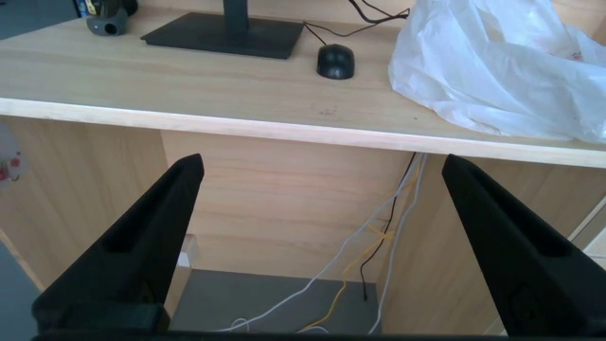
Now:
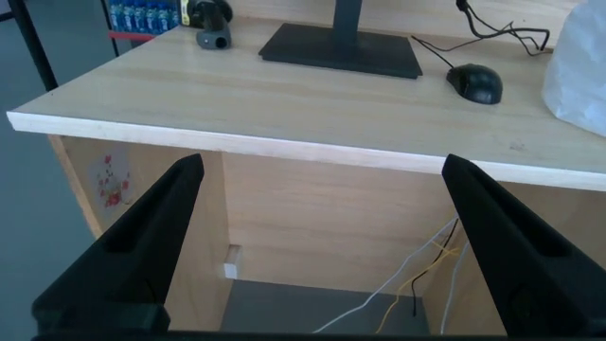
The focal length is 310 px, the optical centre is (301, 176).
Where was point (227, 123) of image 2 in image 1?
[65, 93]
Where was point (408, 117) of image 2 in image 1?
[246, 89]
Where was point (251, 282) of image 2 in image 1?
[205, 270]
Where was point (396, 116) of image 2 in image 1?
[234, 89]
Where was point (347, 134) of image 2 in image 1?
[171, 102]
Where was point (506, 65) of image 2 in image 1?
[390, 49]
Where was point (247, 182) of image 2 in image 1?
hidden
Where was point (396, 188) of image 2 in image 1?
[330, 174]
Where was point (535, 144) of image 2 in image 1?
[351, 110]
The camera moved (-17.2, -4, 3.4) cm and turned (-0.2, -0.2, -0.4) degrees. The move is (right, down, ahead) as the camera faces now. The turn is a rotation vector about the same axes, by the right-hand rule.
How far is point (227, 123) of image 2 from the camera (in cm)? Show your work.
Match in image 1: (65, 93)
Lens distortion: small
With the camera's turn undone = (65, 93) rotated by (0.2, 0.2, 0.4) degrees = (67, 90)
Disparity in x = 67 − 227 = -160 px
Pixels from centre = 67 − 301 = -234 px
Depth = (focal length × move right − pixels from centre × move ahead) ÷ disparity = (310 × (-17.2) − (-234) × 3.4) ÷ (-160) = (-5332 − (-795.6)) ÷ (-160) = -4536.4 ÷ (-160) = 28.4 cm
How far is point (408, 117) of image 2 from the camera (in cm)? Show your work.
Match in image 1: (246, 89)
Lens distortion: small
With the camera's turn undone = (246, 89) rotated by (0.2, 0.2, 0.4) degrees = (248, 88)
Disparity in x = 248 − 408 = -160 px
Pixels from centre = 248 − 301 = -53 px
Depth = (focal length × move right − pixels from centre × move ahead) ÷ disparity = (310 × (-17.2) − (-53) × 3.4) ÷ (-160) = (-5332 − (-180.2)) ÷ (-160) = -5151.8 ÷ (-160) = 32.2 cm
